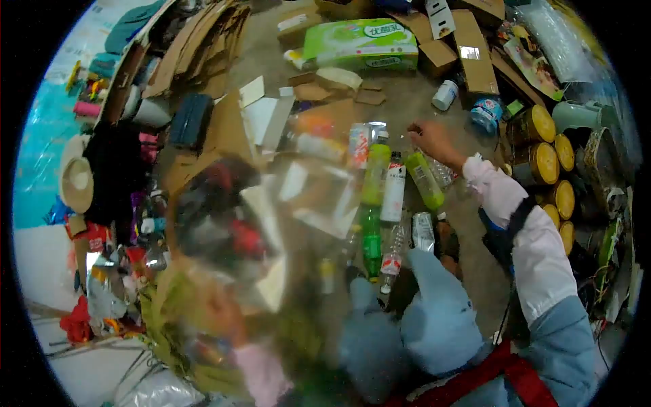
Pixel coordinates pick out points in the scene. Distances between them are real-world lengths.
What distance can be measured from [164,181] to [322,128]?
103.3cm

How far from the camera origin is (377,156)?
0.608 meters

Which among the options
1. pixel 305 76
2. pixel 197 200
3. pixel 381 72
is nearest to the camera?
pixel 197 200

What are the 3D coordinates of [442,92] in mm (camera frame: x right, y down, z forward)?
(356, -400, 520)

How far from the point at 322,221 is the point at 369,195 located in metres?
0.170

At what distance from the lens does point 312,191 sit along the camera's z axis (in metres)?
0.657

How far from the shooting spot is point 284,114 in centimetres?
66.3

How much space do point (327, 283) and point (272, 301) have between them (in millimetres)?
396

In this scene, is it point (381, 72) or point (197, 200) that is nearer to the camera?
point (197, 200)

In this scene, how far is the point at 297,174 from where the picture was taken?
0.666m

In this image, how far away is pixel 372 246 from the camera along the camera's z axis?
630 millimetres

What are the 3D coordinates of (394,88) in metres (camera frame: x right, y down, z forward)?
(0.210, -0.435, 0.589)

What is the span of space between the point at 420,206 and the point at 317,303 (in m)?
0.458

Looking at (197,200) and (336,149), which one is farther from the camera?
(336,149)

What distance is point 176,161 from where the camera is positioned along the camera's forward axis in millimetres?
850

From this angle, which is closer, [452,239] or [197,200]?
[197,200]

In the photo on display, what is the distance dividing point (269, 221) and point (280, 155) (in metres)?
0.473

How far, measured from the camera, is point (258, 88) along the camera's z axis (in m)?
0.720

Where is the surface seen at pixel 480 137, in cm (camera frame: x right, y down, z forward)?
(50.7, -26.9, 54.4)

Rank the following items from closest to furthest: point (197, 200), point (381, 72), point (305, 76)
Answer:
point (197, 200) < point (381, 72) < point (305, 76)

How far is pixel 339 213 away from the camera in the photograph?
2.132 feet

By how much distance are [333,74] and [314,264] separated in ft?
2.101

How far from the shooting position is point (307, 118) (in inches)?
23.93
